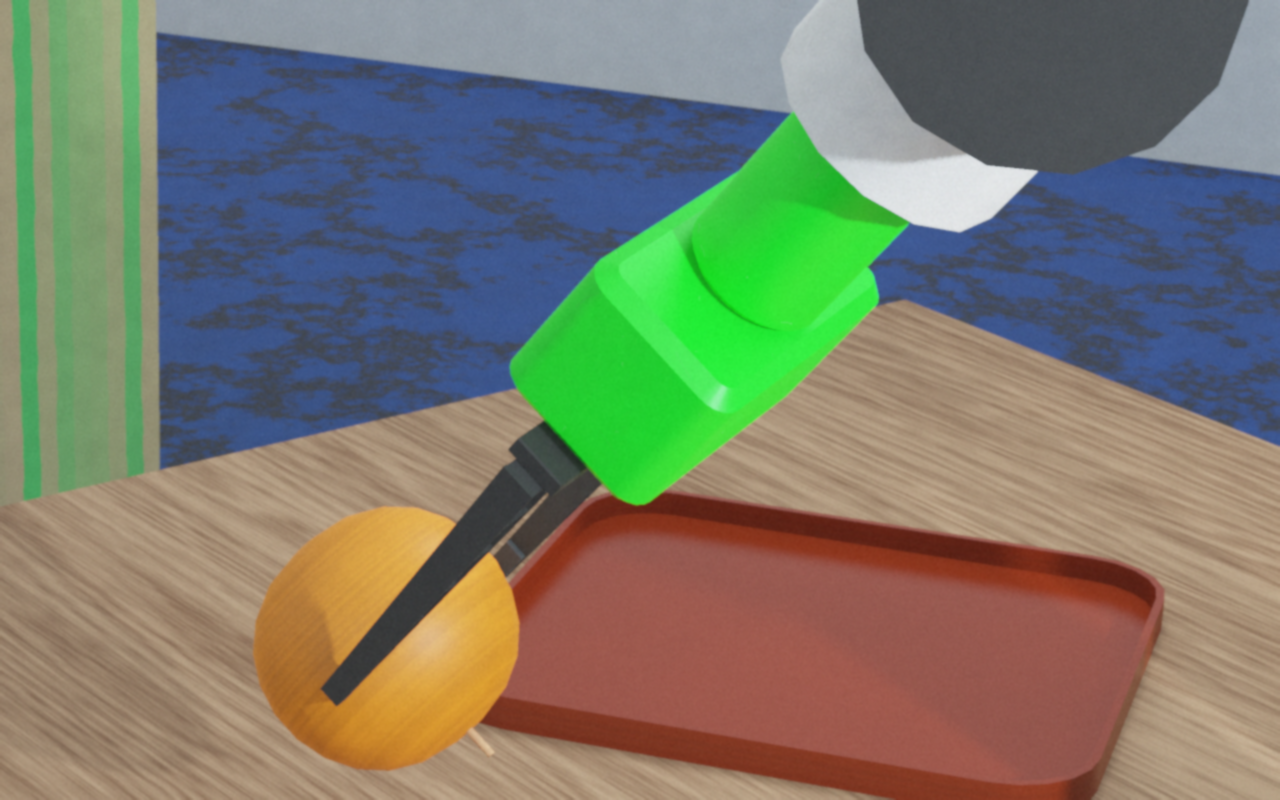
### How far back from the lens is the tray @ 829,649?
In this image, the depth of the tray @ 829,649 is roughly 1.18 metres.

### From where this photo was taken, how far away is the point at 329,636?
Relative to the camera, the point at 329,636 sits at a depth of 0.94 metres.

### How far does the point at 778,525 lie from the point of view of this shot?
As far as I can tell, the point at 778,525 is 1.29 metres from the camera.

### Which is more close to camera, the point at 1084,617 or the point at 338,175?
Measured from the camera, the closer of the point at 1084,617 and the point at 338,175 is the point at 1084,617.

### Any idea how far the point at 338,175 is from the tray @ 829,649?
The tray @ 829,649 lies at a distance from the point at 338,175 of about 2.90 metres.

### What's the as-the-crow-flies distance from the point at 694,758 to the point at 1084,617?
From the point at 694,758 to the point at 1084,617 it is 0.20 metres.

### Depth comparison between the point at 1123,718 and the point at 232,401: which is farther?
For the point at 1123,718 versus the point at 232,401, the deeper object is the point at 232,401.

### What is the depth value of the point at 694,758?
From the viewpoint of this photo, the point at 694,758 is 1.10 metres away.

